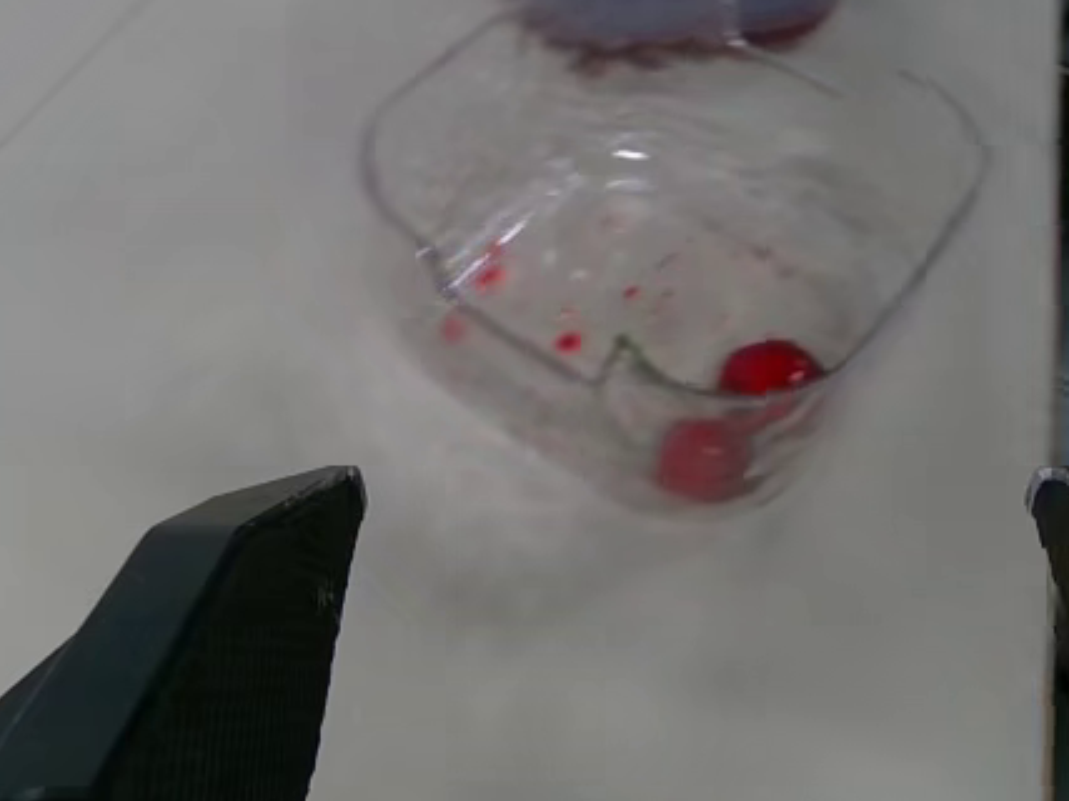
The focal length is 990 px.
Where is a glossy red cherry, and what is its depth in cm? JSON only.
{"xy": [774, 364], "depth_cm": 30.6}
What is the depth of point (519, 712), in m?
0.259
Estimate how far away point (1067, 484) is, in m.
0.096
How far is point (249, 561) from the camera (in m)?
0.074
